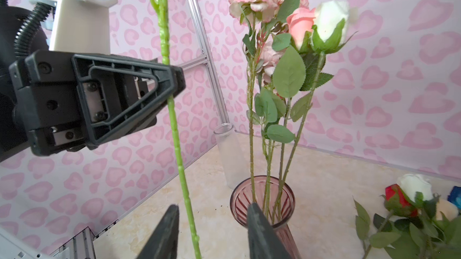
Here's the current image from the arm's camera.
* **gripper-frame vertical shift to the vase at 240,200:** down 176 millimeters
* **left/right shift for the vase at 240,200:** right 52 millimeters
